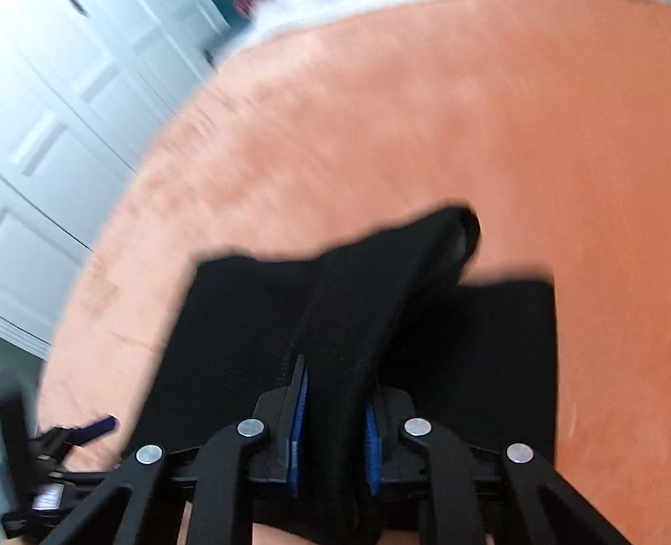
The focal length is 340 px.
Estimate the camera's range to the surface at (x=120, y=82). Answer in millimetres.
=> 1100 millimeters
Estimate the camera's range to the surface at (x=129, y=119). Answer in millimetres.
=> 1183 millimeters
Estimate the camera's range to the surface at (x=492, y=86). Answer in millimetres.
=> 369 millimeters
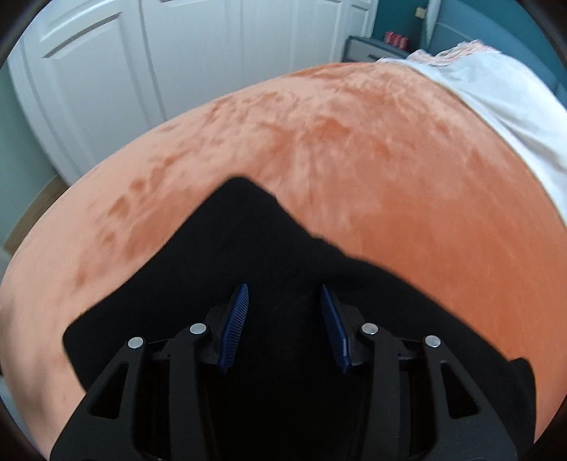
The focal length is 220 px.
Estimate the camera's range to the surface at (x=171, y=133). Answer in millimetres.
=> 202 millimeters
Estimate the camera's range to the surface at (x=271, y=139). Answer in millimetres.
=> 200 millimeters
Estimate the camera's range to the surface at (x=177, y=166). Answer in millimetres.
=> 174 millimeters
